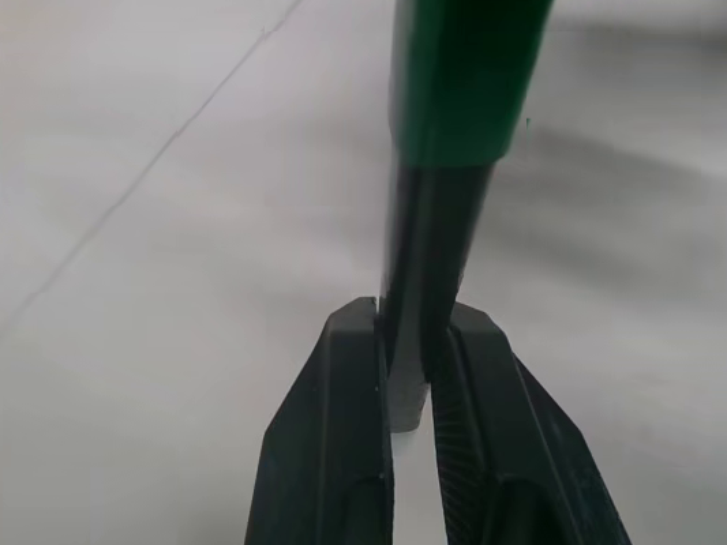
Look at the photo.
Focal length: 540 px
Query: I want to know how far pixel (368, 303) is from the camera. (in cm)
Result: approximately 8.8 centimetres
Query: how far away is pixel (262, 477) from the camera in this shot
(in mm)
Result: approximately 61 millimetres
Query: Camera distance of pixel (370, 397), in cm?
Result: approximately 6.5 centimetres
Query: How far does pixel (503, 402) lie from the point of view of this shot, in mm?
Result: approximately 66 millimetres
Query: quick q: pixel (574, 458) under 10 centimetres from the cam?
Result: yes
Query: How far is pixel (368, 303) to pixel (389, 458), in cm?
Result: approximately 3.1 centimetres
